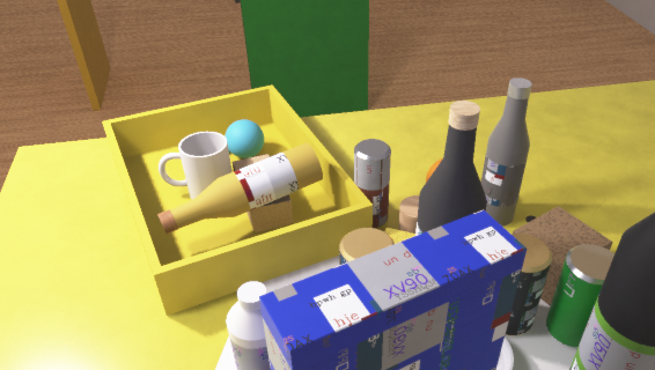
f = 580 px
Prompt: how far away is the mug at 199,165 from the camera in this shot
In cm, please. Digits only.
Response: 89.2

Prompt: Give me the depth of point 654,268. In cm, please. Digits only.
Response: 46.7

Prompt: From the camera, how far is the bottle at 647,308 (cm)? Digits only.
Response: 48.3

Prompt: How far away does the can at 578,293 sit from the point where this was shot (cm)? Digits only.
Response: 63.8

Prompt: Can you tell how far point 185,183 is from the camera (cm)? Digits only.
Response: 94.4

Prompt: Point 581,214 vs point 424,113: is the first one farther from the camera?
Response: nope

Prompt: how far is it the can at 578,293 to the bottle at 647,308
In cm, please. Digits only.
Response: 15.5

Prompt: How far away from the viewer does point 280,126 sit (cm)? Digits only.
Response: 109.1

